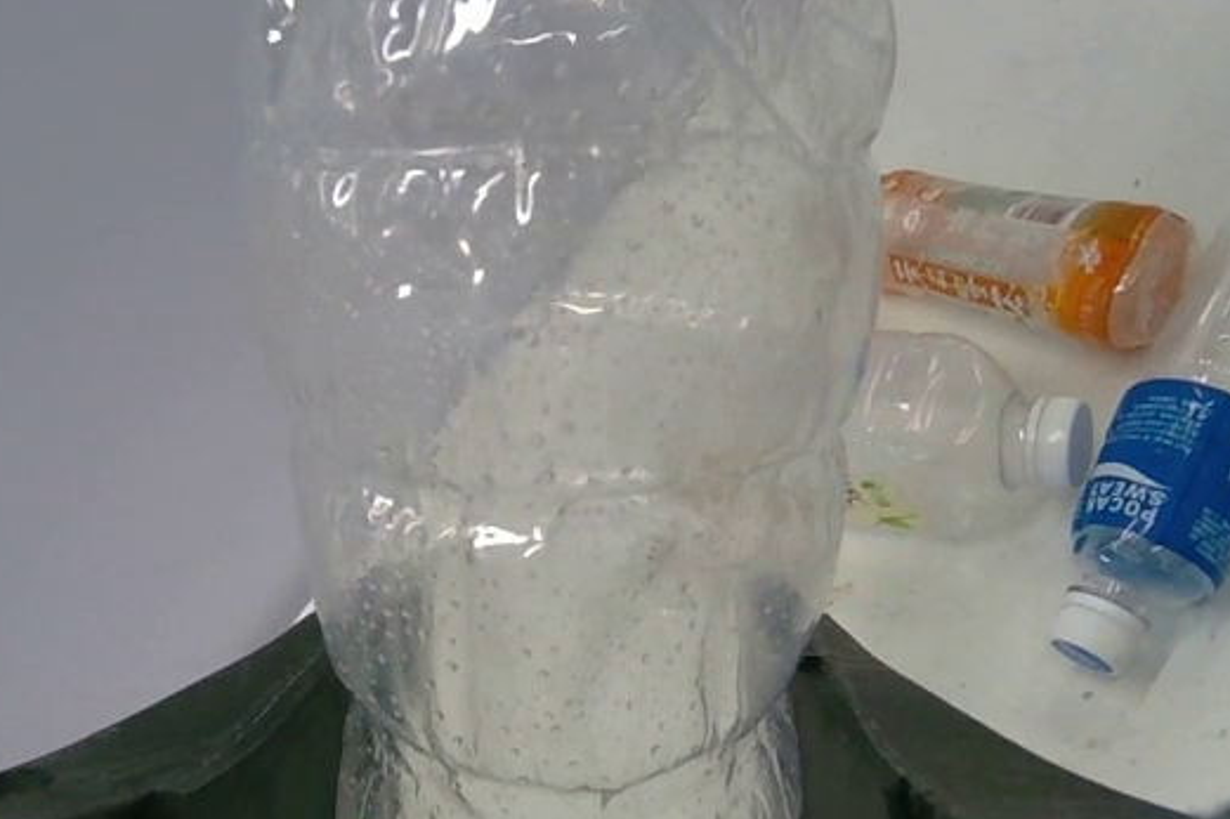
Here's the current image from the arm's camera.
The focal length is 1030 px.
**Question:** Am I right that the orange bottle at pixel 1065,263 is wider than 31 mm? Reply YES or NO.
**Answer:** YES

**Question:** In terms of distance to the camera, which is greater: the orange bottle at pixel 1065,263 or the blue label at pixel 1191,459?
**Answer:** Looks like the orange bottle.

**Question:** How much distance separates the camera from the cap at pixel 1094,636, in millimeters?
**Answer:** Roughly 388 mm from the viewpoint.

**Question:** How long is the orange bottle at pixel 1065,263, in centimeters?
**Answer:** Probably 14.1 cm.

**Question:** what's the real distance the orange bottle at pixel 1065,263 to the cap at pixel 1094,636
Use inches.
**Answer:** Roughly 7.0 in in a straight line.

